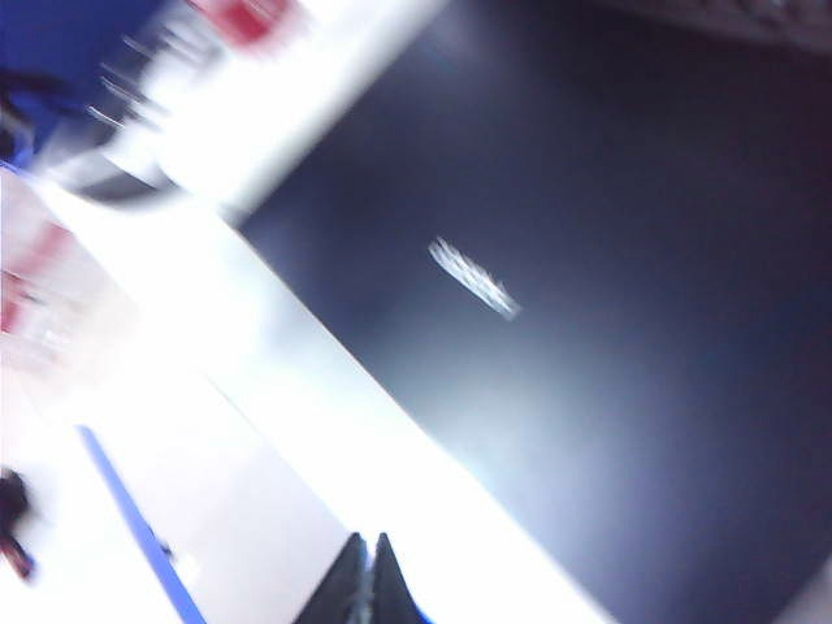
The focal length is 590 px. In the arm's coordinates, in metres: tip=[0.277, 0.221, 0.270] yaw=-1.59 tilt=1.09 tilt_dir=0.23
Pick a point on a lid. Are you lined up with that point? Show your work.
Lid: at (611, 299)
Where the gripper would land, going straight down: (582, 592)
Offset right in the image ≈ 0.027 m
Offset up in the image ≈ 0.115 m
Image right, in the arm's axes = (cos(yaw), sin(yaw)) = (cos(-1.59), sin(-1.59)) = (-0.019, -1.000)
Image up, in the arm's axes = (-sin(yaw), cos(yaw)) = (1.000, -0.019)
Move = offset right · image right + offset up · image up = 0.027 · (-0.019, -1.000) + 0.115 · (1.000, -0.019) = (0.114, -0.029) m
New position = tip + move = (0.277, 0.221) + (0.114, -0.029) = (0.391, 0.192) m
Distance to move = √(0.114² + (-0.029)²) = 0.118 m
Lined up (within 0.02 m)? 0.118 ≥ 0.02, so no
